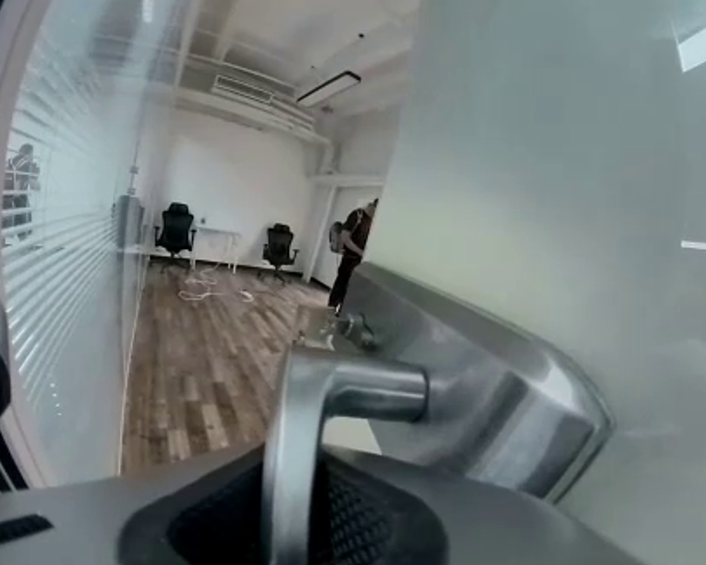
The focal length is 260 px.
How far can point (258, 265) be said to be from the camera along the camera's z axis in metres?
5.090

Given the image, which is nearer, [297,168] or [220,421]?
[220,421]

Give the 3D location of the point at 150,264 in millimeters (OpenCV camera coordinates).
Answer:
(-3319, -389, 3557)

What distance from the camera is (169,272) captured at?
11.314ft

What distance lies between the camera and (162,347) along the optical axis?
1.714m

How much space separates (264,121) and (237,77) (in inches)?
35.30

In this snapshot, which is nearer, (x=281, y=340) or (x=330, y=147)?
(x=281, y=340)

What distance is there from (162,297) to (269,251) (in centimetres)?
239.8

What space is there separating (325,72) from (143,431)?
4694 millimetres

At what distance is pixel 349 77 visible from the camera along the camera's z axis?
2.676 meters

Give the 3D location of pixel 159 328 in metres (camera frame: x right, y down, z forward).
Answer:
(-1.745, 0.401, 1.944)

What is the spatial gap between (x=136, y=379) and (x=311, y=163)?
511.3 centimetres

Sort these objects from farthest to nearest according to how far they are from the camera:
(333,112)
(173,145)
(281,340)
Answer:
(333,112), (173,145), (281,340)

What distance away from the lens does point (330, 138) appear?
510.8 centimetres

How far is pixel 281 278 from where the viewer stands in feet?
16.048

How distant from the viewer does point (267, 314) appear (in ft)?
10.052

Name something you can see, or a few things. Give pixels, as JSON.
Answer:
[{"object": "door handle", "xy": [358, 389]}]

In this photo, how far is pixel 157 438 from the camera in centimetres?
97.0
